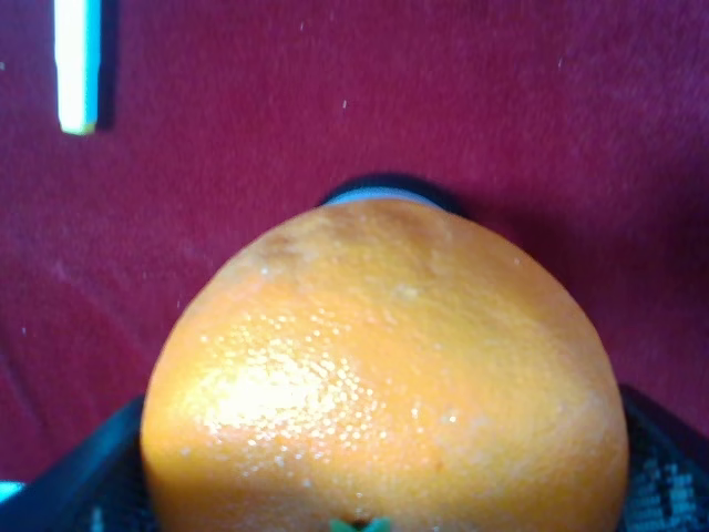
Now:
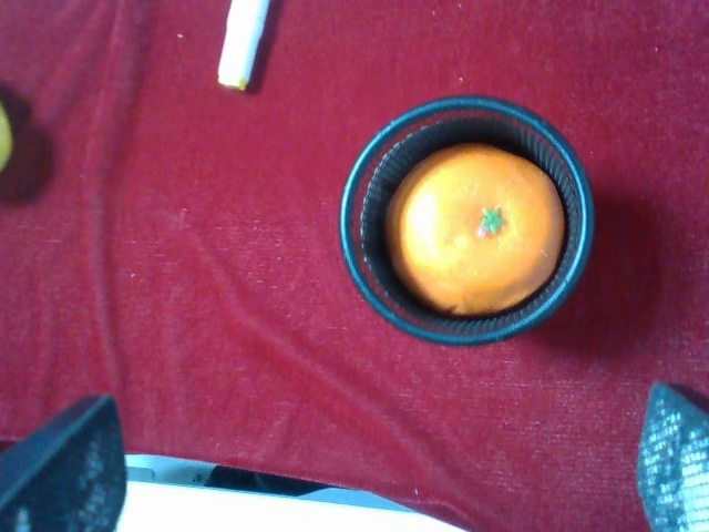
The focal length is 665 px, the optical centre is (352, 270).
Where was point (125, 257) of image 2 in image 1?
[10, 312]
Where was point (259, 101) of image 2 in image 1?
[117, 137]
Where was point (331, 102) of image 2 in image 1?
[201, 136]
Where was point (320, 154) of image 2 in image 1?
[200, 194]
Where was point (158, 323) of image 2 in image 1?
[65, 372]
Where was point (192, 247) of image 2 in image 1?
[80, 298]
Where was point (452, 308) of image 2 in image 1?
hidden
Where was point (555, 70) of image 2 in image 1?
[448, 91]
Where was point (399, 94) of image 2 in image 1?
[277, 124]
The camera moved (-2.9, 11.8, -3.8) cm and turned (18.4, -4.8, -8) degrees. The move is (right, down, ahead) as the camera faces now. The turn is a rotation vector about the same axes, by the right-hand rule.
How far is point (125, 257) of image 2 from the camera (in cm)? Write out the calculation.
Same point in image 1: (10, 312)
Lens distortion: small
With the camera's turn undone = (10, 312) rotated by (-18.4, 4.8, 8) degrees = (42, 484)
Parallax in y = 484 - 257 = 227 px
Pixels from centre = 484 - 270 = 214 px
Depth = (focal length · move down - pixels from centre · move ahead) / parallax = (665 · 11.8 - 214 · (-3.8)) / 227 = (7847 - (-813.2)) / 227 = 8660.2 / 227 = 38.2 cm
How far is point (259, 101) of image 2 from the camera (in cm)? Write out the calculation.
Same point in image 1: (117, 137)
Lens distortion: small
With the camera's turn undone = (117, 137) rotated by (-18.4, 4.8, 8) degrees = (187, 326)
Parallax in y = 326 - 101 = 225 px
Pixels from centre = 326 - 270 = 56 px
Depth = (focal length · move down - pixels from centre · move ahead) / parallax = (665 · 11.8 - 56 · (-3.8)) / 225 = (7847 - (-212.8)) / 225 = 8059.8 / 225 = 35.8 cm
